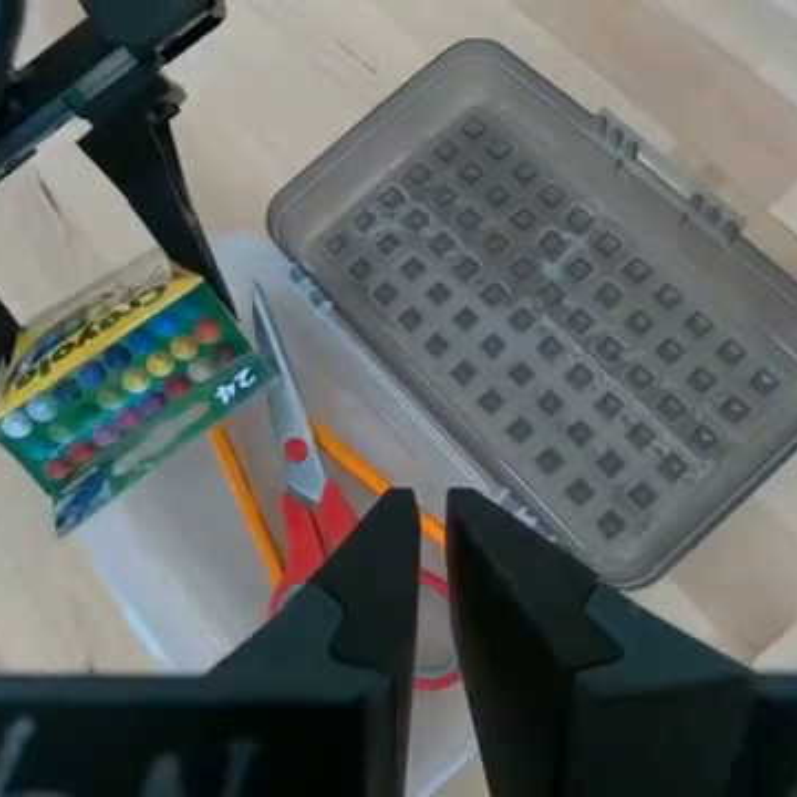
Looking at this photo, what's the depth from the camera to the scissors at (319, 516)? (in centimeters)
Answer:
~30.9 centimeters
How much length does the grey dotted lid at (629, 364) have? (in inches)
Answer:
~9.3 inches
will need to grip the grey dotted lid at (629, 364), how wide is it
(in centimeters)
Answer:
~14.9 centimeters
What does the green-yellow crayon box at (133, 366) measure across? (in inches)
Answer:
~2.8 inches
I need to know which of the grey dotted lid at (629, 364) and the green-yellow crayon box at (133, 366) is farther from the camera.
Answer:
the grey dotted lid
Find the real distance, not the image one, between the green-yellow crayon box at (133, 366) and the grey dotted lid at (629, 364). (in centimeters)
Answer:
~20.5 centimeters
